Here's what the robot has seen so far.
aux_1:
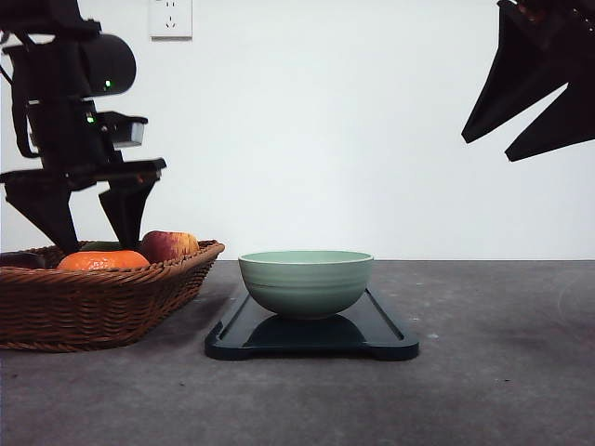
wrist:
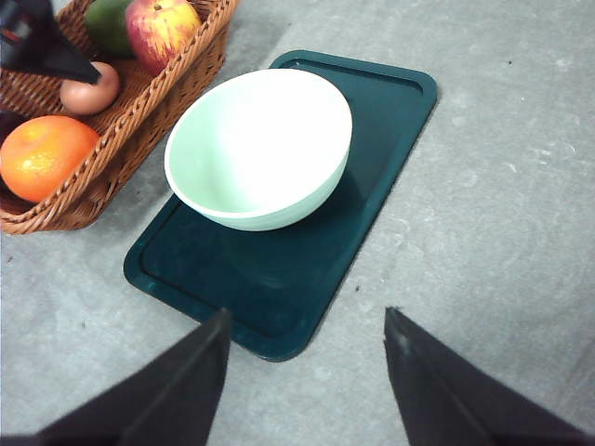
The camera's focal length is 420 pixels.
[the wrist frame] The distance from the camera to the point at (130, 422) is 7 centimetres.
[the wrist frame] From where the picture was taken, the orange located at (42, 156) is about 32 centimetres away.
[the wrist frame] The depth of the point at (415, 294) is 28 centimetres.
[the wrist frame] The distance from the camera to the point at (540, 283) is 26 centimetres.
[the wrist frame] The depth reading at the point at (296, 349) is 27 centimetres.
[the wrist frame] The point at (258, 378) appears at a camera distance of 27 centimetres.
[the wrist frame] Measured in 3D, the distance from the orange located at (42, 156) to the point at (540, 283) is 36 centimetres.
